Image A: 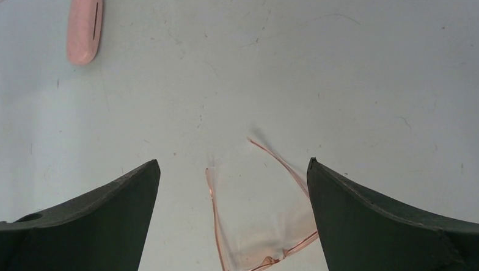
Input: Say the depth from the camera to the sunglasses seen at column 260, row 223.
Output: 35.0 cm.
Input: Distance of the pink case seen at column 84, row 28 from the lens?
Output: 47.2 cm.
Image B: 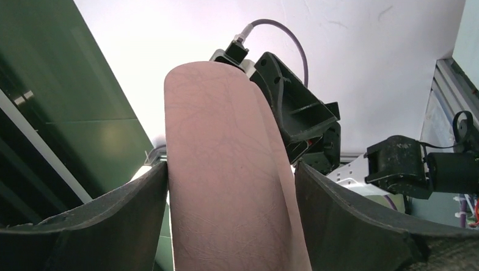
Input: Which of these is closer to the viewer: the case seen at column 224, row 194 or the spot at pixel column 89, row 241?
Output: The spot at pixel column 89, row 241.
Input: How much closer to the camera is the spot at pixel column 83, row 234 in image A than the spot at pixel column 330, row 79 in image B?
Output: 62.3 cm.
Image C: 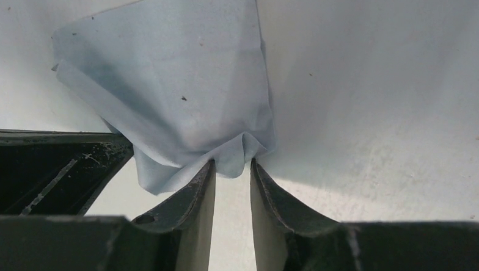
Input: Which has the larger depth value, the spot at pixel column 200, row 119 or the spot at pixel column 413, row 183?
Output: The spot at pixel column 200, row 119.
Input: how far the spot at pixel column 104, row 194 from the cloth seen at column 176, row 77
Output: 13.1 cm.
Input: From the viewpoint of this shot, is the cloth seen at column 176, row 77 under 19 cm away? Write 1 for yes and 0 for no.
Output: 1
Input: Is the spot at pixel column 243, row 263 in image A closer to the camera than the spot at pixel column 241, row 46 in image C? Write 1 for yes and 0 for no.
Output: 0
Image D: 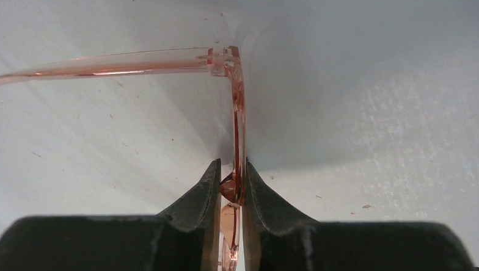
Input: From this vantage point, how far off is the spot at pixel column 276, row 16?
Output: 10.3 cm.
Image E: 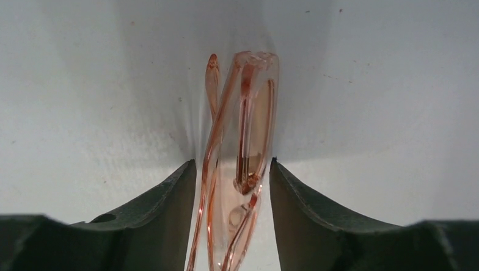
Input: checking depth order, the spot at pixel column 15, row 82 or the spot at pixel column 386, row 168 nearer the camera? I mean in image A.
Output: The spot at pixel column 386, row 168.
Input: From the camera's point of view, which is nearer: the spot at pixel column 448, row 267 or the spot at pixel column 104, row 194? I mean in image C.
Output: The spot at pixel column 448, row 267.
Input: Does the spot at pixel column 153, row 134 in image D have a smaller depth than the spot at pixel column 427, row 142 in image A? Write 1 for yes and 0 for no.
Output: 1
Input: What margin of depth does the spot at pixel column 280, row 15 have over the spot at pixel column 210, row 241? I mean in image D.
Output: 3.5 cm.
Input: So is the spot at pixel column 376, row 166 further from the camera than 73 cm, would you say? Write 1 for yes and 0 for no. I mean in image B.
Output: 0
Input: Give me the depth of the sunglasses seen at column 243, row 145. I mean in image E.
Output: 14.4 cm.
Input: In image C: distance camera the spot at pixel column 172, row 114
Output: 15.5 cm.
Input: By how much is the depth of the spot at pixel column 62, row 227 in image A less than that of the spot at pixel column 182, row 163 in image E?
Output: 8.8 cm.
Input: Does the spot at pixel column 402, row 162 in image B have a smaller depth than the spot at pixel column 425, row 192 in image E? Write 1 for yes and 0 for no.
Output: 0
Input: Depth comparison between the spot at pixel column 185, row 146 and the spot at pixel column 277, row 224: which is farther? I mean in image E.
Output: The spot at pixel column 185, row 146.
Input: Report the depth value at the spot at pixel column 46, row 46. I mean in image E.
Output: 12.1 cm.
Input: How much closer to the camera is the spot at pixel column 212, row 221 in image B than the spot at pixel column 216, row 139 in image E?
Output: 2.0 cm.
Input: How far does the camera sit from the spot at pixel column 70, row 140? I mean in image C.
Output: 13.8 cm.
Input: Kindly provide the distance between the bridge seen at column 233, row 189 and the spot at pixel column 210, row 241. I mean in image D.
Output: 8.4 cm.
